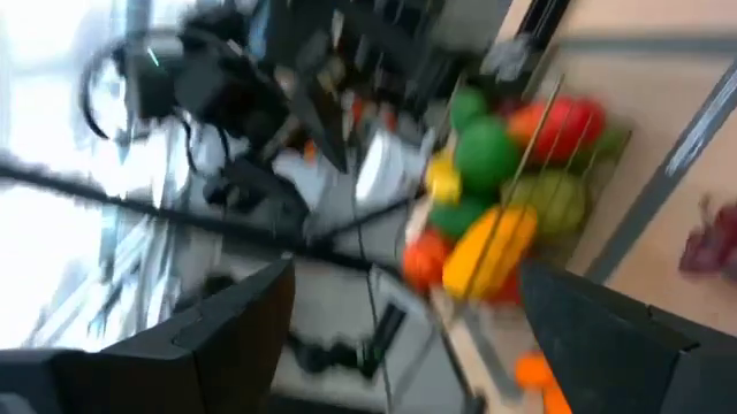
1. Work out the vector from the gripper's fingertips to the produce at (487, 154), giving x, y, z in centimetres along the camera axes x right, y down, z forward.
10.6, -7.3, 25.9
